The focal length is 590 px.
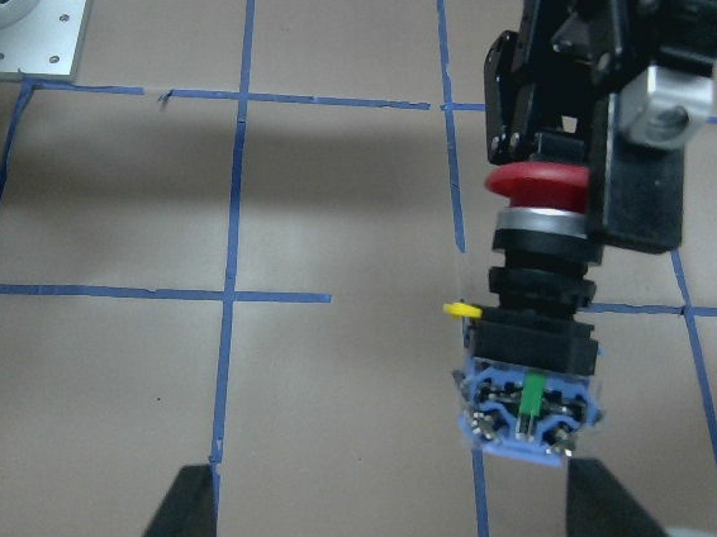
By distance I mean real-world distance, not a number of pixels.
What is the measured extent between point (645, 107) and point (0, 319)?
1.850ft

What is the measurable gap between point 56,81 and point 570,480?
2.278ft

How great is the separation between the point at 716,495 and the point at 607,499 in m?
0.543

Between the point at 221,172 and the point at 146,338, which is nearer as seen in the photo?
the point at 146,338

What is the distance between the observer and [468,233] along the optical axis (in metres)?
0.635

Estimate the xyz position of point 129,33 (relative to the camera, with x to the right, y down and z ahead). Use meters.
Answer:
(-0.271, -0.279, 0.689)

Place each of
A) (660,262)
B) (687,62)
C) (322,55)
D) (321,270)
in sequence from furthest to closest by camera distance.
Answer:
(322,55), (660,262), (321,270), (687,62)

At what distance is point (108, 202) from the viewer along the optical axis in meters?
0.608

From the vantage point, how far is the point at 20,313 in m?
0.556

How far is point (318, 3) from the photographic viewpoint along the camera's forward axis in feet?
2.408

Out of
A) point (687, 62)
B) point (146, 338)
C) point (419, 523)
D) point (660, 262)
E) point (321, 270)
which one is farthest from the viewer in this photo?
point (660, 262)

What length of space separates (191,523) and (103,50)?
68.3cm

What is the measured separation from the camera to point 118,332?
22.02 inches

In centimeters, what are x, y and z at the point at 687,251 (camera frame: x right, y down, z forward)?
(35.9, -1.9, 65.3)

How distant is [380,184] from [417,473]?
30.1 centimetres

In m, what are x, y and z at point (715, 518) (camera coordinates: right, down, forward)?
(0.329, 0.231, 0.551)

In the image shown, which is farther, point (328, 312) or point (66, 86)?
point (66, 86)

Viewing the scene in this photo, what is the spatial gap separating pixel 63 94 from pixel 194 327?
0.315 meters

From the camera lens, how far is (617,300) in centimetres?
62.3

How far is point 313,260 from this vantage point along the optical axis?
0.606m

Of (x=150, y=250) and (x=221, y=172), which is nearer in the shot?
(x=150, y=250)

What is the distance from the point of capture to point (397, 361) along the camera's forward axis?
1.888ft

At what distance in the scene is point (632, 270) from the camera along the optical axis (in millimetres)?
638
